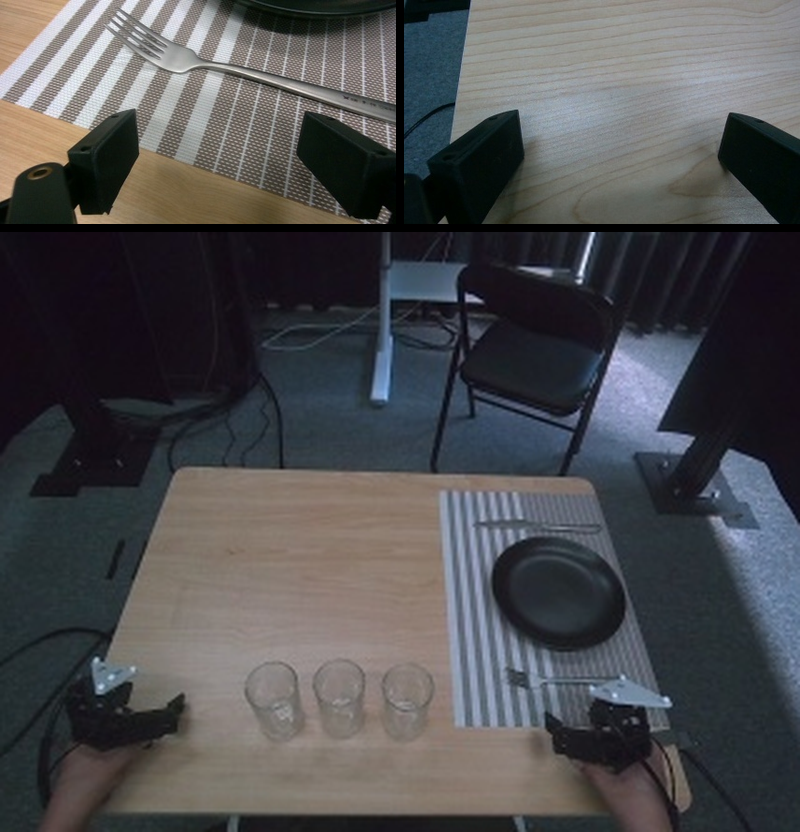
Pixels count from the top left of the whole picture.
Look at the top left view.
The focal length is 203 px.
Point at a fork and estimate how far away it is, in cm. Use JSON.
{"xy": [224, 67], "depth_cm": 13.5}
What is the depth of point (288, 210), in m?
0.102
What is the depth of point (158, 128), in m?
0.123
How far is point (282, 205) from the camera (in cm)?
10.3
